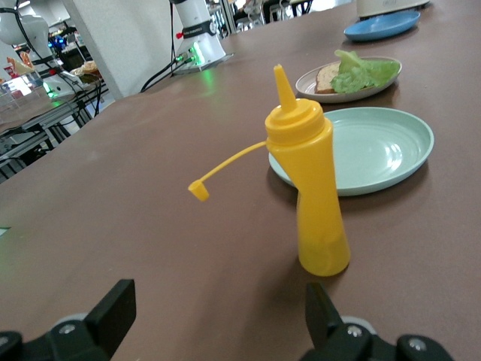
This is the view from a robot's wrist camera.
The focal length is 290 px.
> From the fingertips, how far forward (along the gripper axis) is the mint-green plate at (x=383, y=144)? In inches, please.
8.7 in.
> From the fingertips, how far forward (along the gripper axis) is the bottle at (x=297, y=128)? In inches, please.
0.8 in.
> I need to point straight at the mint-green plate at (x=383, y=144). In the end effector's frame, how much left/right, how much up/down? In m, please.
0.196 m to the right / 0.083 m up.
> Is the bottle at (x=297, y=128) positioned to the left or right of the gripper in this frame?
Right.
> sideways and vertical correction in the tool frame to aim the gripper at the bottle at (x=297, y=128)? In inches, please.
1.7 in to the right / 3.5 in up.
